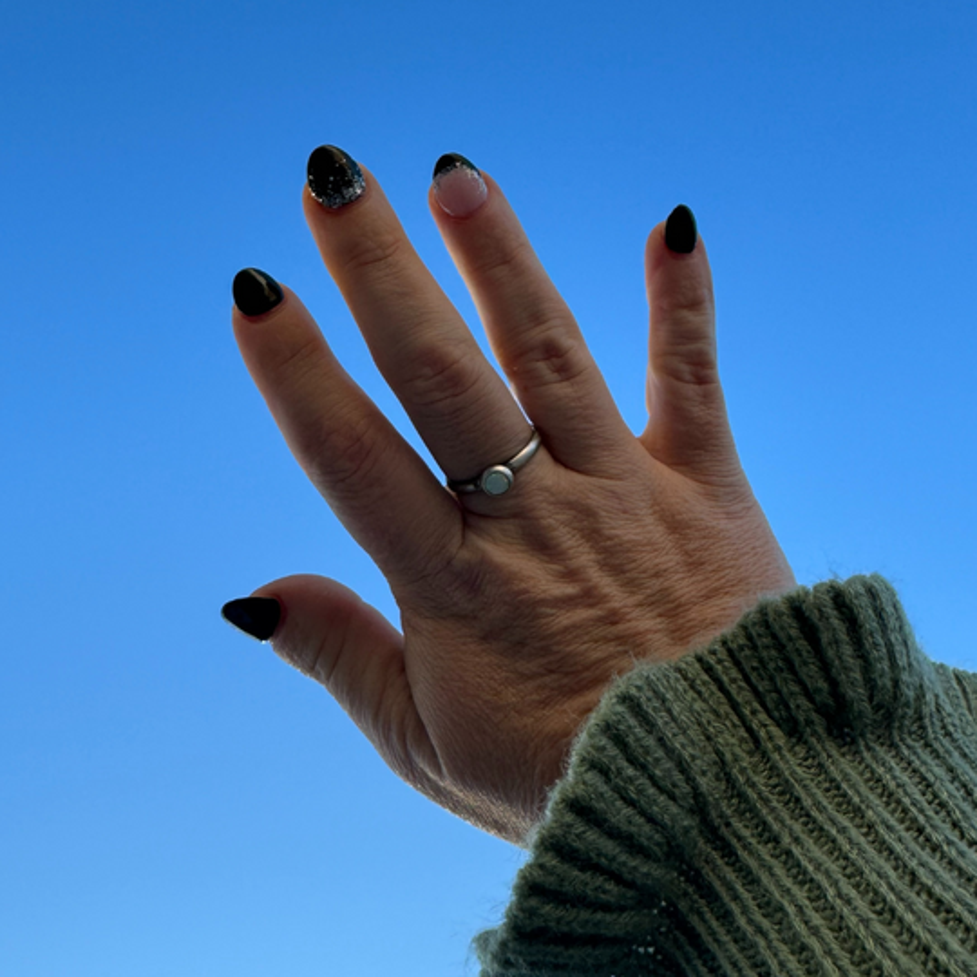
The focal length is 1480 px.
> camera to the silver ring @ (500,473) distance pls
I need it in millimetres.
292 millimetres from the camera.
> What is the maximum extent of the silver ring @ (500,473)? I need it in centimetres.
Estimated 2.0 centimetres.
